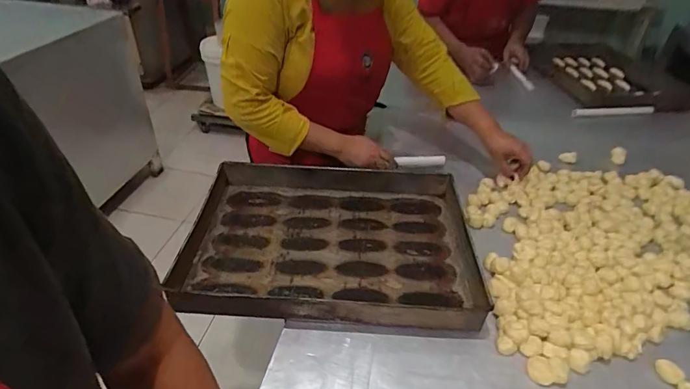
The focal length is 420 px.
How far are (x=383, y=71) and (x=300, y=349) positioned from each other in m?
0.654

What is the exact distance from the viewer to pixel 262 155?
1.132 meters

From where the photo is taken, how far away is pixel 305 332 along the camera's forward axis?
65.5 centimetres

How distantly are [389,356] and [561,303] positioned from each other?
11.82 inches

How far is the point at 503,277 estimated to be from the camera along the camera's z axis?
747mm

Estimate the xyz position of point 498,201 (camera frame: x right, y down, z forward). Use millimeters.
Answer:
(336, 16, 921)

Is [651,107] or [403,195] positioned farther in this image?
[651,107]

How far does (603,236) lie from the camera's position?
84.2 cm

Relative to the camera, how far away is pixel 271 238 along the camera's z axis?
2.691 feet

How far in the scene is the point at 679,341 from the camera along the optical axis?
66.7 centimetres

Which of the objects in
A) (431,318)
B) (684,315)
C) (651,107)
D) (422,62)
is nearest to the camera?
(431,318)

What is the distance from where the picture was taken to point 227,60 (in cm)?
88.1

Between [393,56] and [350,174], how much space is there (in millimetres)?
418

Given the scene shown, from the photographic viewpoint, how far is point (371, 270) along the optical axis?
761 mm

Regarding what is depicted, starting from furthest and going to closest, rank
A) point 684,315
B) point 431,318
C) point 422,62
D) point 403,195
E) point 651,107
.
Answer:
point 651,107 → point 422,62 → point 403,195 → point 684,315 → point 431,318

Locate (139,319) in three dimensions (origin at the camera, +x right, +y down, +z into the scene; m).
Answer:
(-0.167, 0.101, 0.341)

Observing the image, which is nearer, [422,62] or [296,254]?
[296,254]

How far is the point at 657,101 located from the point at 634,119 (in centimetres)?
8.1

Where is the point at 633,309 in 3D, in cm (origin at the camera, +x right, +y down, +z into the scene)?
(46.8, 18.6, 68.0)

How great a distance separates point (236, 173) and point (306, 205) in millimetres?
180

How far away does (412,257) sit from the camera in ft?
2.601

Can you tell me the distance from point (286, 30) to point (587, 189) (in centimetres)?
76.7
